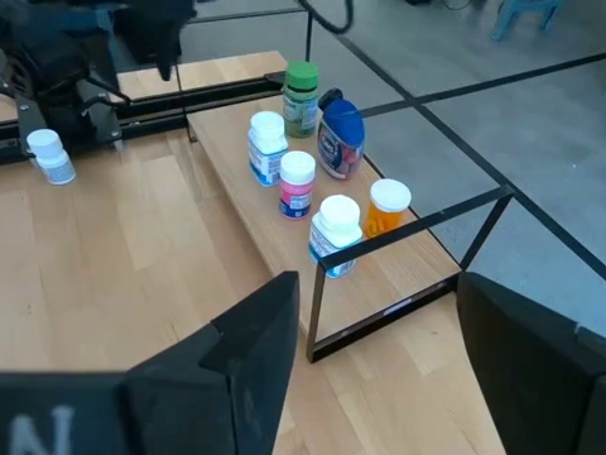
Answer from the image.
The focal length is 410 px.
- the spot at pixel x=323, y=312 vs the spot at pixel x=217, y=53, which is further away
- the spot at pixel x=217, y=53
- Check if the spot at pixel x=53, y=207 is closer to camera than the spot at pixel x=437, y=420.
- no
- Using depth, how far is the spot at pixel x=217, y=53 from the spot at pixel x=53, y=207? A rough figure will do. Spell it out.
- two hundred thirty-five centimetres
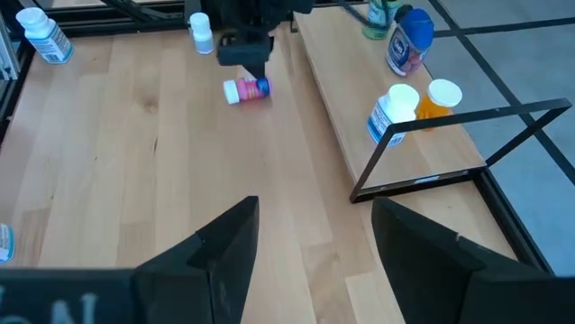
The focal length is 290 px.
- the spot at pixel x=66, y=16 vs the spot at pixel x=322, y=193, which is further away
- the spot at pixel x=66, y=16
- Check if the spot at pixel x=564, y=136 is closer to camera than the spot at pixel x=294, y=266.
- no
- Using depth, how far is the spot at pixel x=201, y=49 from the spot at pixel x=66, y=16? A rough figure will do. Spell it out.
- thirty centimetres
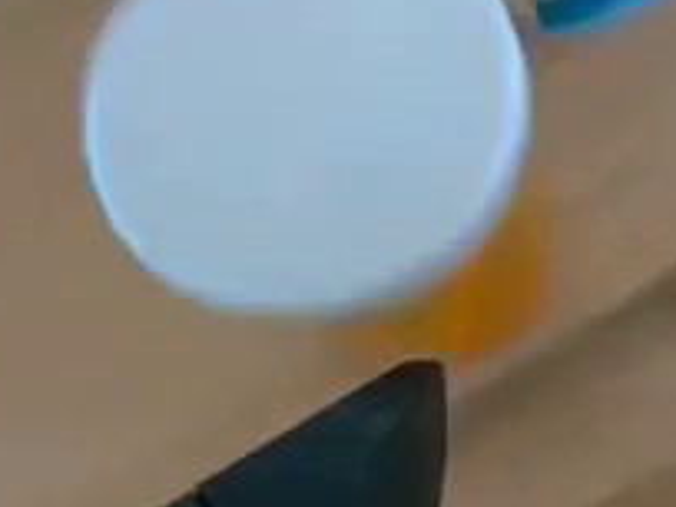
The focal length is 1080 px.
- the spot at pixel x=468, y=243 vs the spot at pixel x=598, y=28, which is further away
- the spot at pixel x=598, y=28
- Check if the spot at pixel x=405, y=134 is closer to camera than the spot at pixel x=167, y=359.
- yes
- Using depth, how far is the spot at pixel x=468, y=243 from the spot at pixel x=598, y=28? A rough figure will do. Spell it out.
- eight centimetres
